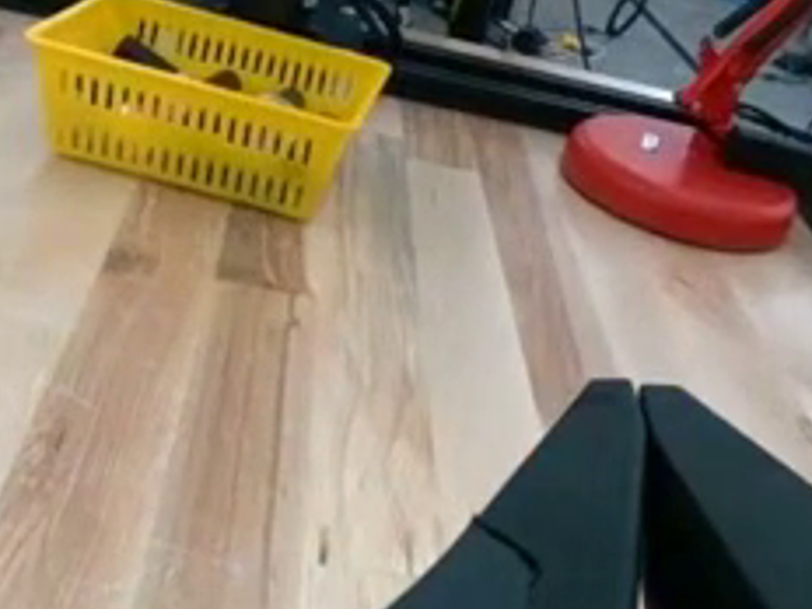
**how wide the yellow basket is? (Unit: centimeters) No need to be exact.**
14 cm

